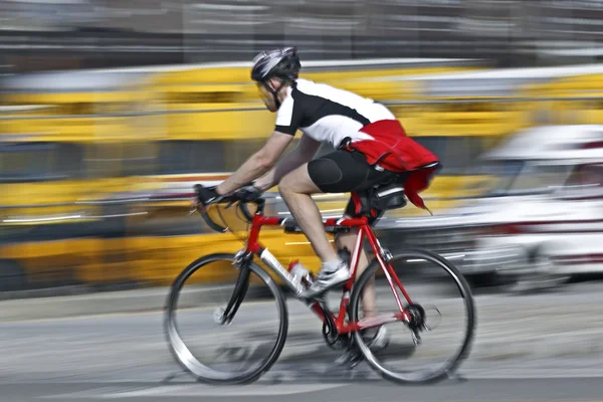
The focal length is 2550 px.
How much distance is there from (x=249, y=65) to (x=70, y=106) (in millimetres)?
1995

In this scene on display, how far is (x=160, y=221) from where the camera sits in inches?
1022

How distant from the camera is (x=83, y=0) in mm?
33344

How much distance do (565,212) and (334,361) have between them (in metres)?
10.00

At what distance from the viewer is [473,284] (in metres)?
24.9

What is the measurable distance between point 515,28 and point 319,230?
74.8 ft

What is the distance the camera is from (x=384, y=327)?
1344 cm

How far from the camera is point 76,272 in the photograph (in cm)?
2639

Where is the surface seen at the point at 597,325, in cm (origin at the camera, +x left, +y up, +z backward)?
(-187, -78, -1606)

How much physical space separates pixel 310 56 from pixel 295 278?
57.7 feet

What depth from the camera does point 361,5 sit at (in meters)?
34.4

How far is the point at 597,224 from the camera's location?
24.3 m

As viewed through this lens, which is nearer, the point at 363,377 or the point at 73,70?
the point at 363,377

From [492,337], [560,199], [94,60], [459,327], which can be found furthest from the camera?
[94,60]

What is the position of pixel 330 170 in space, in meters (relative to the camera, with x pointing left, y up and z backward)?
(-0.15, 0.16, -13.07)

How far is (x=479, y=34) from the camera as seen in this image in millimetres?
34687

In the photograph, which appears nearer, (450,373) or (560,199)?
(450,373)

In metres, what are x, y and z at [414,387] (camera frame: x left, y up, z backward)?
(-0.59, -0.97, -13.26)

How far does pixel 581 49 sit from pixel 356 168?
21310 mm

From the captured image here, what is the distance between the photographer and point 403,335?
1335 cm

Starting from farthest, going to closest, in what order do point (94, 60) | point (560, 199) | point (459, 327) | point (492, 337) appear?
point (94, 60)
point (560, 199)
point (492, 337)
point (459, 327)

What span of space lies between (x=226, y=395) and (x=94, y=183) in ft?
45.8

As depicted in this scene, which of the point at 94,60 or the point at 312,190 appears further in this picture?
the point at 94,60
